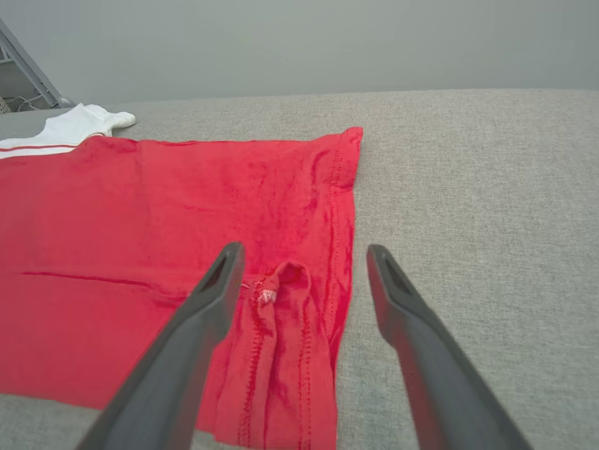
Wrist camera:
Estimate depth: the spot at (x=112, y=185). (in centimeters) Looks like 27.7 cm.
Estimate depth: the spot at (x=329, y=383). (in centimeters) Looks like 15.4 cm.
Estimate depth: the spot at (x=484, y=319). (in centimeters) Looks like 16.9 cm.
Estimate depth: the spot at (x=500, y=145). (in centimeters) Looks like 25.0 cm.
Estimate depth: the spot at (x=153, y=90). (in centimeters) Looks like 64.9 cm.
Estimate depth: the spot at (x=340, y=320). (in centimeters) Looks like 17.7 cm.
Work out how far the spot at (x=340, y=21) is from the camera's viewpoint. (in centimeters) Its depth is about 47.1 cm.
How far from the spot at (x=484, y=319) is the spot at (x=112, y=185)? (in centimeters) Close to 30.8 cm.
